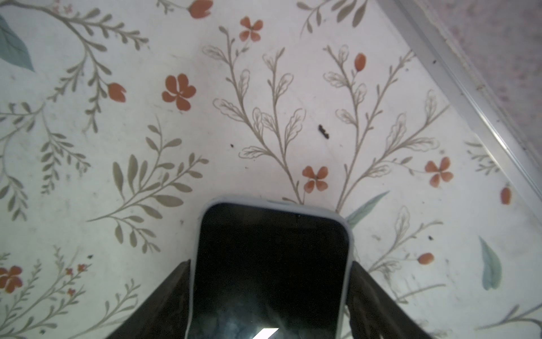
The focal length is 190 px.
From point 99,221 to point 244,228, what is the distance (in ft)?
0.255

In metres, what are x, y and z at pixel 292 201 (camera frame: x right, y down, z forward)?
(0.012, 0.017, 0.098)

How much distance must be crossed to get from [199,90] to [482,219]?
0.159 metres

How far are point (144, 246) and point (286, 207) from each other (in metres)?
0.077

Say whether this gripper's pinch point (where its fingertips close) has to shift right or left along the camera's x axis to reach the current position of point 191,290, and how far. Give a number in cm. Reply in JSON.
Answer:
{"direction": "left", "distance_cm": 3.8}

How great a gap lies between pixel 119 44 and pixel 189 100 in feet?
0.145

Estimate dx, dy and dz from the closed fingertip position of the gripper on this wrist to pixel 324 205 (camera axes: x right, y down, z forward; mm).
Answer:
(28, -32, 3)

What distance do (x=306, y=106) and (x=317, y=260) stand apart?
0.072m

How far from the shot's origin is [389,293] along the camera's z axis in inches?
3.93

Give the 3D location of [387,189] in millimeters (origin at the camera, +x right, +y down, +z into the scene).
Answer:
(62, 11, 98)

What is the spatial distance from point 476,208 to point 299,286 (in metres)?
0.100

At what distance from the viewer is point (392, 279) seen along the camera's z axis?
3.93 inches

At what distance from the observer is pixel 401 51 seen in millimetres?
96

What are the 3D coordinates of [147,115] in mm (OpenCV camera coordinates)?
(-62, -24, 97)

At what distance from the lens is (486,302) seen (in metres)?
0.100

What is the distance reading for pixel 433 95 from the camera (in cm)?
9.7

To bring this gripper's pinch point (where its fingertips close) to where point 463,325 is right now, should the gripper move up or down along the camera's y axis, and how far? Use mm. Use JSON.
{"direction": "down", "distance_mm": 29}

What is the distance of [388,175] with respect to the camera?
0.321ft

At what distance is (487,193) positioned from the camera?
98 millimetres

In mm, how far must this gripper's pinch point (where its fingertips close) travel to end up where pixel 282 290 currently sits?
9

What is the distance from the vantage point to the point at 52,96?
97 mm

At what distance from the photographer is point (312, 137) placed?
0.319ft
